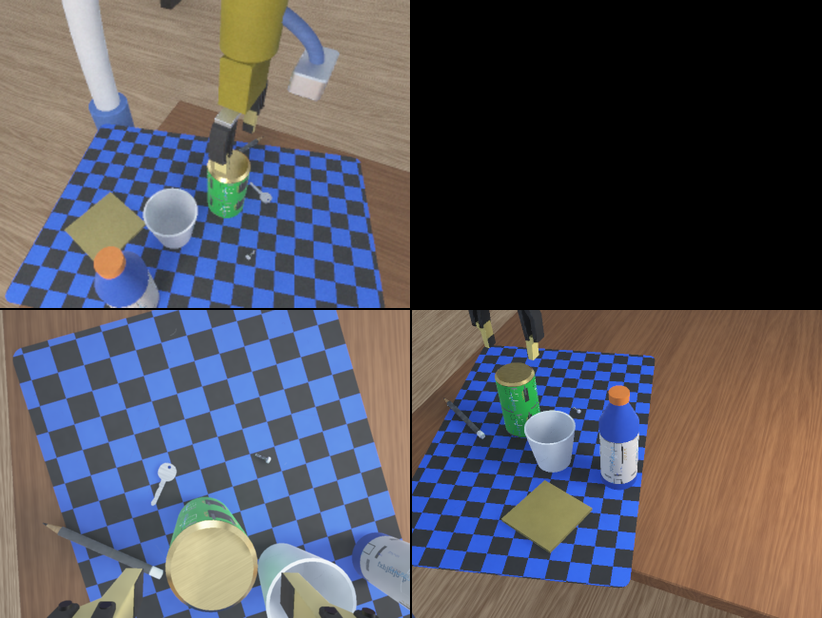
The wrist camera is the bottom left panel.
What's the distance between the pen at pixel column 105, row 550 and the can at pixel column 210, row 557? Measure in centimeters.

16.2cm

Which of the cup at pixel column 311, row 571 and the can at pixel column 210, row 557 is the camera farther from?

The cup

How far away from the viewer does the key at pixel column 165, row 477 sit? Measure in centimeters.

28.8cm

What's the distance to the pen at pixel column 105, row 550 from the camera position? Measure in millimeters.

279mm

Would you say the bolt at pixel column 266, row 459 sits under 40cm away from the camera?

Yes

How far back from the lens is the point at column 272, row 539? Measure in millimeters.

297mm

